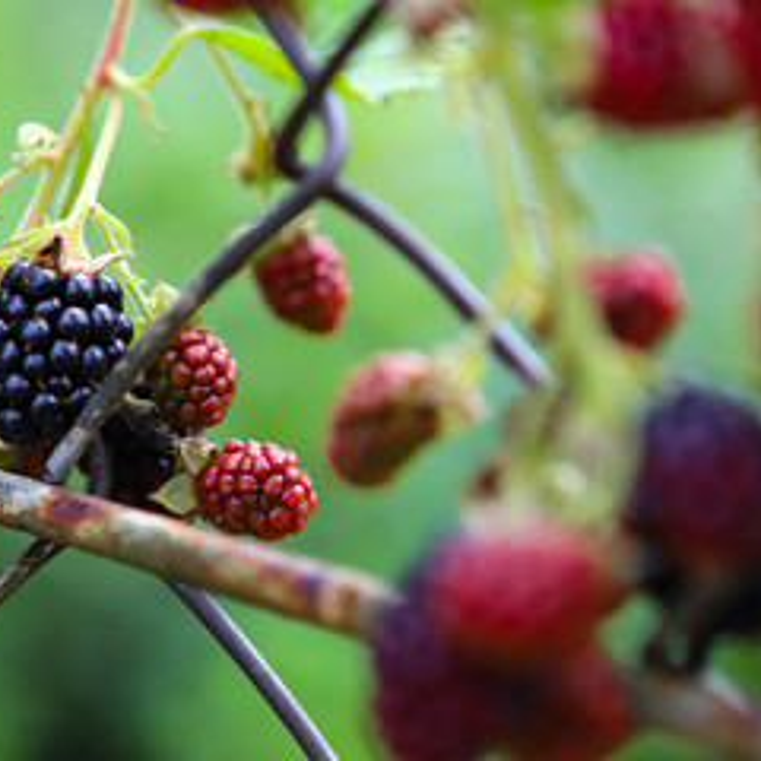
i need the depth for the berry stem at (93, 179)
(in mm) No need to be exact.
It's about 310 millimetres away.
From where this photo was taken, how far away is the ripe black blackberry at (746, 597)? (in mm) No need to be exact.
The ripe black blackberry at (746, 597) sits about 205 millimetres away.
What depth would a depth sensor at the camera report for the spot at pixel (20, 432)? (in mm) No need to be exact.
292 millimetres, roughly.
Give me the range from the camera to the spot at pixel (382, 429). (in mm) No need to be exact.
250 millimetres from the camera.
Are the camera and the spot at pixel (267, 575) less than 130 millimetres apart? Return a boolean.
False
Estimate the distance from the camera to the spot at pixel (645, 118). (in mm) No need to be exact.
Depth: 209 millimetres.
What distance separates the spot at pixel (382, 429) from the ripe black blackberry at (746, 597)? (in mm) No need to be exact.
Close to 56 millimetres.
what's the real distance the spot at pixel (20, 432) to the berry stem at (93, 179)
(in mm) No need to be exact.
41 millimetres
